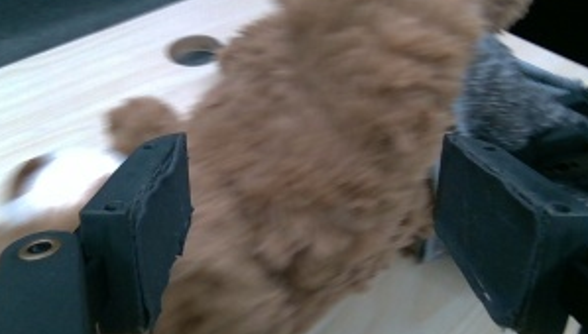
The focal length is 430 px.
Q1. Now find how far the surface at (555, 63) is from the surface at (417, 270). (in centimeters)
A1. Approximately 25.8 centimeters.

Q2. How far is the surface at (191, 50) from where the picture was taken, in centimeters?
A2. Approximately 38.0 centimeters.

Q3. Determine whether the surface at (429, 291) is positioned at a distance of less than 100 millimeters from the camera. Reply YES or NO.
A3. NO.

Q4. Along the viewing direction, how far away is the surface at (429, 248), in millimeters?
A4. Approximately 242 millimeters.

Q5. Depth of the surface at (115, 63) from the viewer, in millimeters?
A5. Approximately 352 millimeters.

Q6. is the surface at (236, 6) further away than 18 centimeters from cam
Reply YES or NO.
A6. YES.

